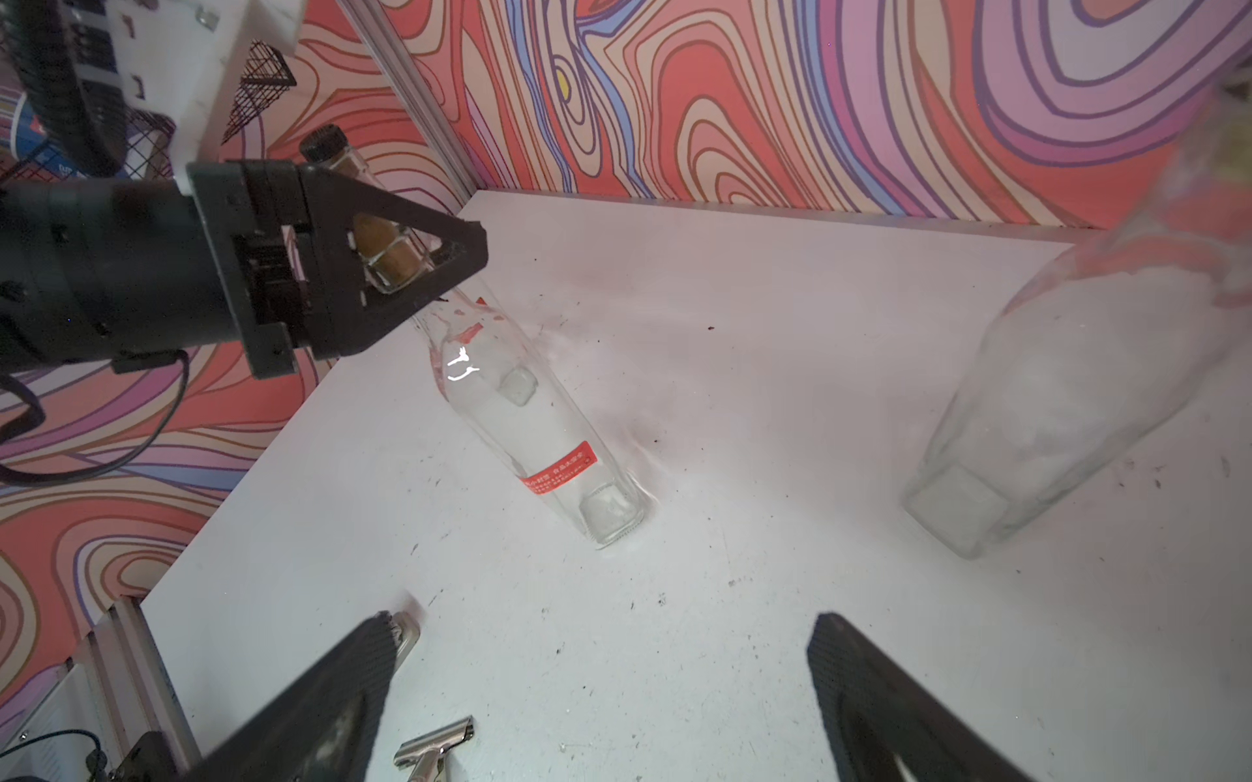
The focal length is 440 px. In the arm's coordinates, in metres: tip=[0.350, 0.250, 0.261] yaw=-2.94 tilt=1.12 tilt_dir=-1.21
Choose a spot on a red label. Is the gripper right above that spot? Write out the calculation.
Red label: pixel (545, 481)
Going straight down, the gripper lands at: (724, 705)
Error right in the image ≈ -0.090 m
Error up in the image ≈ 0.112 m
Image right, in the arm's axes = (cos(yaw), sin(yaw)) = (cos(-2.94), sin(-2.94)) = (-0.980, -0.200)
Image up, in the arm's axes = (-sin(yaw), cos(yaw)) = (0.200, -0.980)
Move = error right × image right + error up × image up = -0.090 × (-0.980, -0.200) + 0.112 × (0.200, -0.980) = (0.111, -0.092) m
New position = tip + move = (0.350, 0.250) + (0.111, -0.092) = (0.461, 0.158) m
Length of the move = √(0.111² + (-0.092)²) = 0.144 m
Lined up (within 0.02 m)? 0.144 ≥ 0.02, so no
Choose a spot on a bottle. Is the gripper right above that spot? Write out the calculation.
Bottle: pixel (1106, 340)
Going straight down, the gripper lands at: (724, 705)
Error right in the image ≈ 0.153 m
Error up in the image ≈ 0.081 m
Image right, in the arm's axes = (cos(yaw), sin(yaw)) = (cos(-2.94), sin(-2.94)) = (-0.980, -0.200)
Image up, in the arm's axes = (-sin(yaw), cos(yaw)) = (0.200, -0.980)
Move = error right × image right + error up × image up = 0.153 × (-0.980, -0.200) + 0.081 × (0.200, -0.980) = (-0.134, -0.110) m
New position = tip + move = (0.350, 0.250) + (-0.134, -0.110) = (0.216, 0.140) m
Length of the move = √((-0.134)² + (-0.110)²) = 0.173 m
Lined up (within 0.02 m)? 0.173 ≥ 0.02, so no
